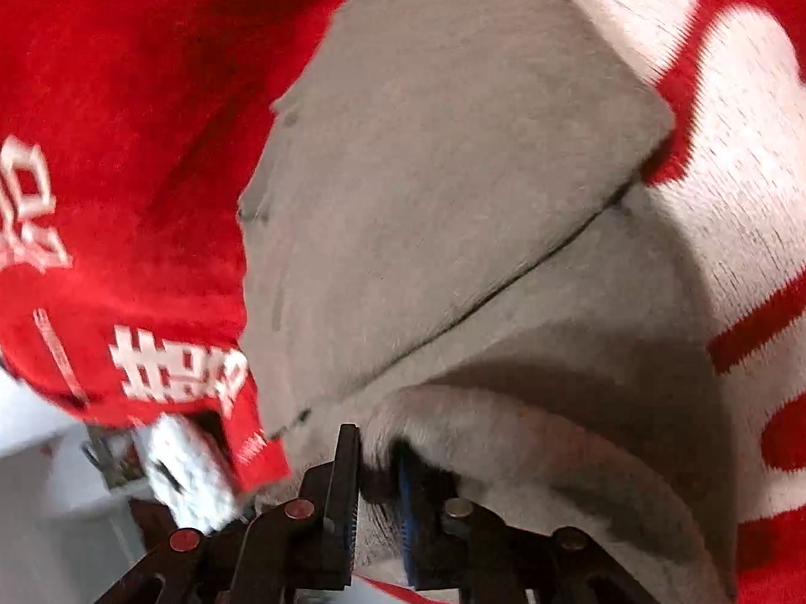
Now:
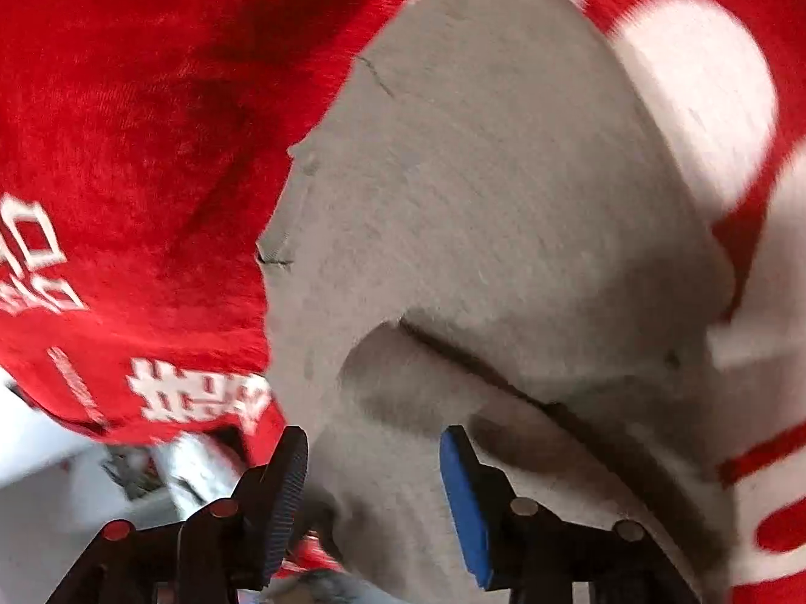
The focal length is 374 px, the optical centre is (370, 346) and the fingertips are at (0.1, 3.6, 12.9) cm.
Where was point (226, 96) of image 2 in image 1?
[216, 48]
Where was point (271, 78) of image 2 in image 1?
[258, 34]
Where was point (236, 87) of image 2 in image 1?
[226, 40]
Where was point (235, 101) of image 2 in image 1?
[225, 54]
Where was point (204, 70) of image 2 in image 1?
[198, 23]
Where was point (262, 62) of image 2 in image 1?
[251, 18]
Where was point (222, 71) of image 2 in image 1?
[214, 24]
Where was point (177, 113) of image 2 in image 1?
[170, 63]
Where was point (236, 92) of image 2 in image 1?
[226, 45]
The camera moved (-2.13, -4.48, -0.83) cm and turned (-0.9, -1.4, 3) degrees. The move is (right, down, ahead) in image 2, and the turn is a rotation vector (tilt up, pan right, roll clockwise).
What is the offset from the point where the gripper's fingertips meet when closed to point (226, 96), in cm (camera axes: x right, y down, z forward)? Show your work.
Same point in image 1: (216, 48)
Lens distortion: too large to triangulate
Depth by eye ≈ 19.9 cm
Right of the camera ≈ -9.9 cm
Down from the camera ≈ -17.2 cm
From the fingertips = (right, down, depth) - fingertips = (-9.9, -17.2, 19.9) - (0.1, 3.6, 12.9) = (-10.0, -20.8, 7.0) cm
Is that point where the fingertips would close? no
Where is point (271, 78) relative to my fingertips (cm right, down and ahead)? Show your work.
Same point in image 1: (258, 34)
Lens distortion: too large to triangulate
Depth by eye ≈ 19.8 cm
Right of the camera ≈ -6.7 cm
Down from the camera ≈ -18.2 cm
From the fingertips = (right, down, depth) - fingertips = (-6.7, -18.2, 19.8) - (0.1, 3.6, 12.9) = (-6.8, -21.8, 6.9) cm
Is that point where the fingertips would close? no
